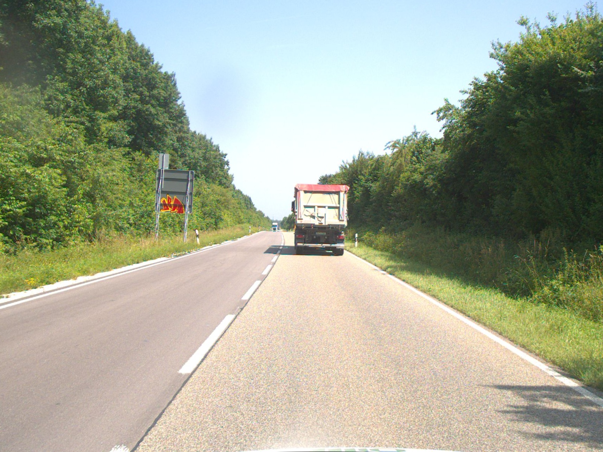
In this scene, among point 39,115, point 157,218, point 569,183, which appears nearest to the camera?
point 569,183

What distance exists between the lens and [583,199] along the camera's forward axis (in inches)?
647

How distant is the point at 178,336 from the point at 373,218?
48236mm

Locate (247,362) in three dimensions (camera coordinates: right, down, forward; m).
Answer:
(-0.60, 1.44, 6.78)

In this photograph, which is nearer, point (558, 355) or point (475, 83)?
point (558, 355)

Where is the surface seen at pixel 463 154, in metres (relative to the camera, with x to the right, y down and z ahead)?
(7.27, -3.05, 27.06)

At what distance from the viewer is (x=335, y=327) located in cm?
907

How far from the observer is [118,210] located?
3354 cm

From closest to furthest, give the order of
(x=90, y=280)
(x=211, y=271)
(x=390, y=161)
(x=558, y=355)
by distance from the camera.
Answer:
1. (x=558, y=355)
2. (x=90, y=280)
3. (x=211, y=271)
4. (x=390, y=161)

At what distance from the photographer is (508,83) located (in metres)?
18.1

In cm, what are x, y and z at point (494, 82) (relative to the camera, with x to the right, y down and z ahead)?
(608, -431, 1897)

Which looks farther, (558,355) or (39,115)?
(39,115)

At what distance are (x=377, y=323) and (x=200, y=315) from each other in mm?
2946

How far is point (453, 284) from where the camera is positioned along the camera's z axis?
582 inches

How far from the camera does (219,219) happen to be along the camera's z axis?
253 feet

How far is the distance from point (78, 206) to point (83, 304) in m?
17.0

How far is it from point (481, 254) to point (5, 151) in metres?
16.4

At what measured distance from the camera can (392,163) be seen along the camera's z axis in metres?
48.2

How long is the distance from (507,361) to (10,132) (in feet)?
74.2

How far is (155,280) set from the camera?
15.8 metres

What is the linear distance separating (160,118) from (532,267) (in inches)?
2204

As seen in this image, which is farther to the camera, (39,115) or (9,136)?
(39,115)

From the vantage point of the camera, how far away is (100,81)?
3764 centimetres
